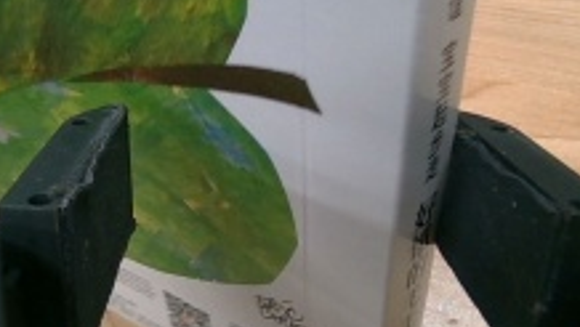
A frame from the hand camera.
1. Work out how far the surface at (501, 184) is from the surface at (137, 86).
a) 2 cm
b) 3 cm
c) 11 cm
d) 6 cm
d
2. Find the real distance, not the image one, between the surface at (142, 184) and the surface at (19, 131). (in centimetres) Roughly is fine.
4 cm
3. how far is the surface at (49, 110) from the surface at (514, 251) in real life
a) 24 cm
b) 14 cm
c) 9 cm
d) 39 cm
c
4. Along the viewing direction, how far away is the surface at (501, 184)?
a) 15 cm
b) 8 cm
b
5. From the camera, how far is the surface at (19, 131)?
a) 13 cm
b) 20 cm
a
